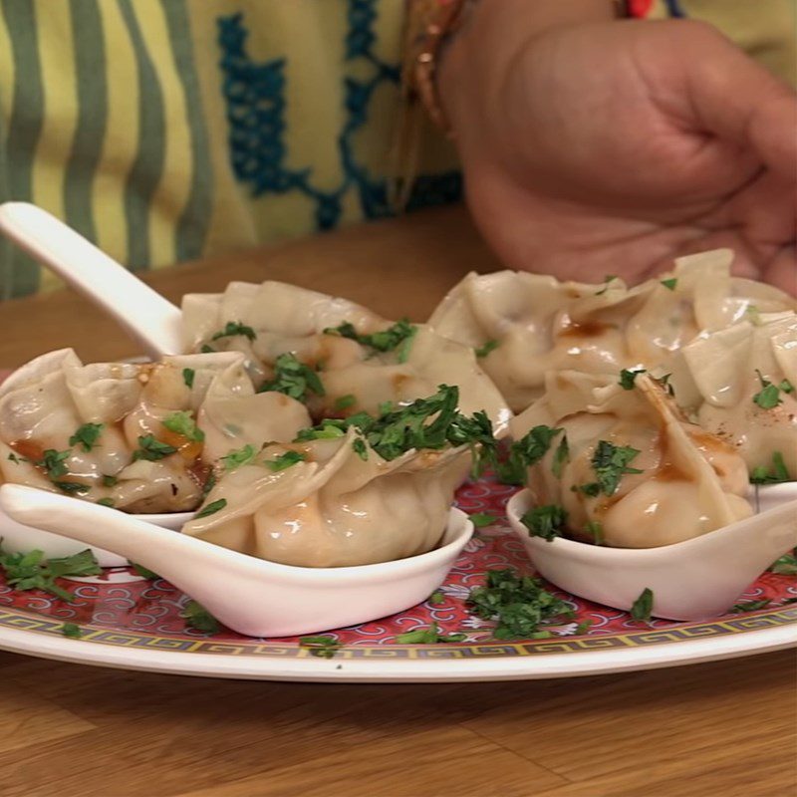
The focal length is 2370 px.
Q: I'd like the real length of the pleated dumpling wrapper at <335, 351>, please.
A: 3.3in.
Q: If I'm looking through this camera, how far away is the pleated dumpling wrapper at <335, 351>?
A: 23.2in.
